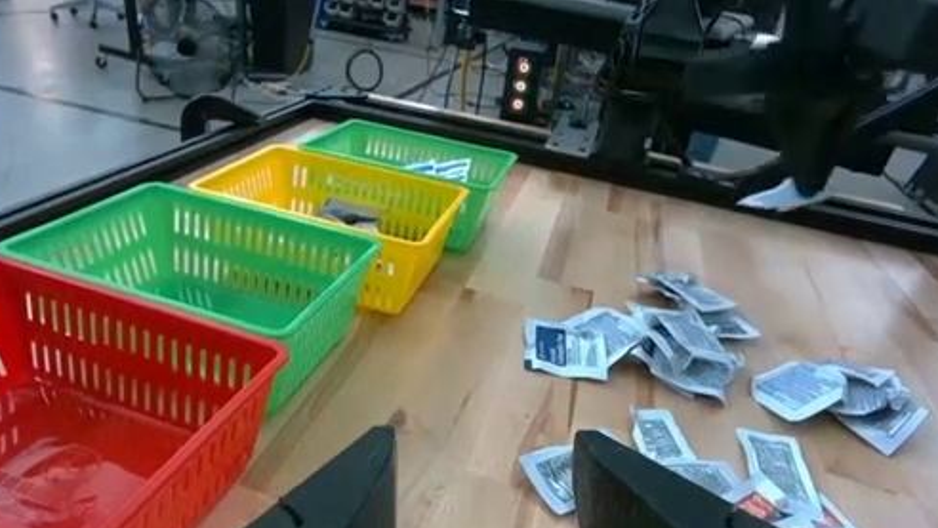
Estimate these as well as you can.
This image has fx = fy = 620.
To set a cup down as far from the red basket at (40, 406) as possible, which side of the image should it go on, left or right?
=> right
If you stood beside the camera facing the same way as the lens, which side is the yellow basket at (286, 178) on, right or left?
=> left
